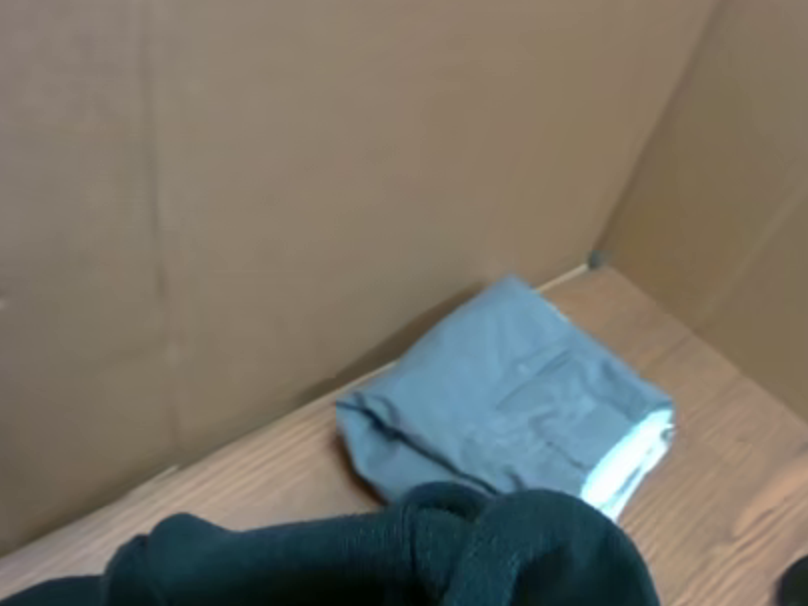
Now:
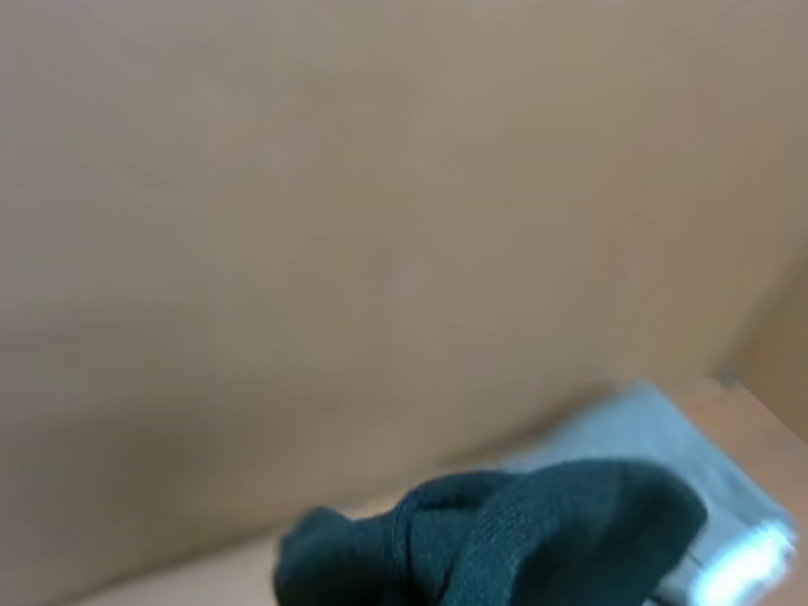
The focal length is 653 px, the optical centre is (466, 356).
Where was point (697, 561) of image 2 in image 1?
[579, 465]
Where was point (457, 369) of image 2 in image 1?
[279, 287]
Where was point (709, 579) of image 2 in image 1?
[592, 480]
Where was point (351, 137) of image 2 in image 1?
out of view
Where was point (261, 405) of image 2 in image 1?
[4, 367]
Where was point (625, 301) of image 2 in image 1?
[473, 185]
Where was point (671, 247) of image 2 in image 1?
[517, 115]
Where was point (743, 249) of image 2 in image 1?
[598, 114]
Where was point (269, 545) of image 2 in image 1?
[81, 528]
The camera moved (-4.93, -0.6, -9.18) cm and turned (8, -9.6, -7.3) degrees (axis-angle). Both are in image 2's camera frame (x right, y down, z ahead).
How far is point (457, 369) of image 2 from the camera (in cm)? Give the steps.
Match in image 1: (279, 287)
Lens distortion: small
With the camera's turn undone = (279, 287) rotated by (-8, 9.6, 7.3) degrees = (398, 364)
Parallax in x = 398 - 457 = -59 px
Pixels from centre = 398 - 466 = -68 px
Depth = (focal length * move right - pixels from centre * move ahead) / parallax = (653 * (-4.93) - (-68) * (-9.18)) / (-59) = (-3219.29 - 624.24) / (-59) = -3843.53 / (-59) = 65.1 cm
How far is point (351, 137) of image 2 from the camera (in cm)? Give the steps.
Match in image 1: out of view, so can't triangulate
Depth by eye: about 40.2 cm
